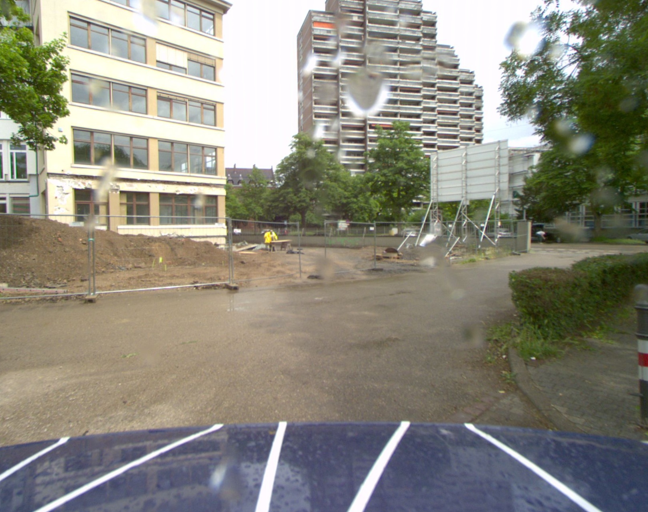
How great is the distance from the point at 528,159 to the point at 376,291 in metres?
52.7

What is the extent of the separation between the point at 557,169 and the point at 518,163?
1985 cm

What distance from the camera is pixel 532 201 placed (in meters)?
45.3

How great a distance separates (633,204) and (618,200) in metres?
9.26

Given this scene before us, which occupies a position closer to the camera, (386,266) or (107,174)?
(386,266)

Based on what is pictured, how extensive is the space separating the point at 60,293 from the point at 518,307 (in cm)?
1076

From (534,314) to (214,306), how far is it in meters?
6.17

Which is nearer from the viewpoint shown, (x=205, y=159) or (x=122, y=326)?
(x=122, y=326)

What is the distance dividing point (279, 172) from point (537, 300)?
129 ft

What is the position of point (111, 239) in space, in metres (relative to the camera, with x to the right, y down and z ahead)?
(-9.97, -0.78, 15.88)

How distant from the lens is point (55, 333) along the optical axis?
5.90 meters

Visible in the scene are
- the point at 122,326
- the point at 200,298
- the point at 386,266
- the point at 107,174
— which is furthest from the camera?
the point at 107,174

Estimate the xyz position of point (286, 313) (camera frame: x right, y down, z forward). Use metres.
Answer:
(-0.89, 1.27, 8.09)

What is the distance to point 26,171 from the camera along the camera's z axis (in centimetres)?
3124

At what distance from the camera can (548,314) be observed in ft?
16.2

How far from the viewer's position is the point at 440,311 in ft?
27.0

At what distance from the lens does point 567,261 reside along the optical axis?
20805 mm

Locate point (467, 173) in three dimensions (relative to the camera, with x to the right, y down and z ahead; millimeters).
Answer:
(9167, -5409, 24760)

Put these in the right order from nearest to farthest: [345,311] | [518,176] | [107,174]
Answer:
[345,311], [107,174], [518,176]

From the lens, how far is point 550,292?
5404mm

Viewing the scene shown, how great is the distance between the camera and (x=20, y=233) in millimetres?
11552

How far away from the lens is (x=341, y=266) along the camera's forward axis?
19.1m

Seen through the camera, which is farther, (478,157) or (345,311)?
(478,157)
